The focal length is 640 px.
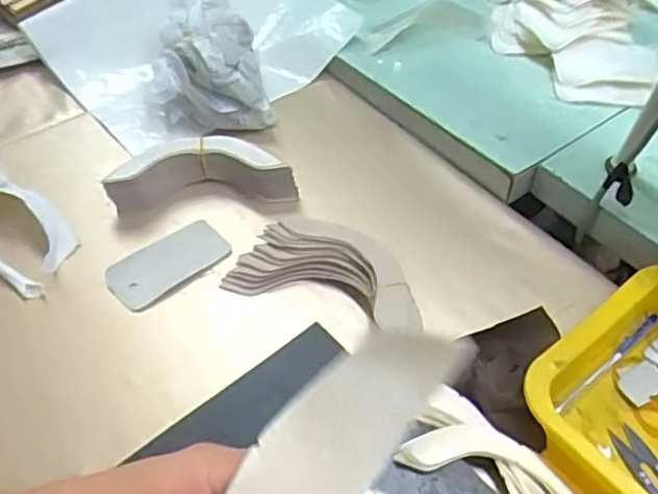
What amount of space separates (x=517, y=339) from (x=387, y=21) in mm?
425

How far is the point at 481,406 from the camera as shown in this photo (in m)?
0.46

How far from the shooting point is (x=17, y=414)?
0.46m

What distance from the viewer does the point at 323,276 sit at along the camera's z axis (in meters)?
0.54

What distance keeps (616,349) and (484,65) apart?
366mm

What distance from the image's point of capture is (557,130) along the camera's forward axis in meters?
0.64

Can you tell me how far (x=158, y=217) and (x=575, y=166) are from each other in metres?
0.40

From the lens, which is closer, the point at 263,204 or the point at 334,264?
the point at 334,264

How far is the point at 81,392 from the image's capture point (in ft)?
1.55

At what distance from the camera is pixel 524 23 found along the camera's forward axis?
739 mm

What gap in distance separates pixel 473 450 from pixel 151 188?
1.210 feet

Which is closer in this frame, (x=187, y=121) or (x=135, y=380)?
(x=135, y=380)

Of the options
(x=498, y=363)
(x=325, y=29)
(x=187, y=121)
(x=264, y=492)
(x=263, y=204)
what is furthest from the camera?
(x=325, y=29)

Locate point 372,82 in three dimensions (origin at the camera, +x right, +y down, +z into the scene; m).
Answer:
(0.050, -0.189, 0.733)

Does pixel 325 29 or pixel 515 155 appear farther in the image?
pixel 325 29

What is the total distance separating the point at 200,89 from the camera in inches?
25.78

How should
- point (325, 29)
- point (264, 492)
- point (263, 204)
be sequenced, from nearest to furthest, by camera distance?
point (264, 492), point (263, 204), point (325, 29)

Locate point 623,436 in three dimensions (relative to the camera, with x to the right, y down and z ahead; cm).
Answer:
(21.0, 13.5, 45.4)

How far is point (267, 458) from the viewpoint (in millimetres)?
251

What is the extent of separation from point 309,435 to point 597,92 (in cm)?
57.6

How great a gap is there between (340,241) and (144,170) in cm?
19.5

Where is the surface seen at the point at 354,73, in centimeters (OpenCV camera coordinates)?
(3.0, -20.2, 74.2)

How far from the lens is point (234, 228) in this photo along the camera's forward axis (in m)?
0.58
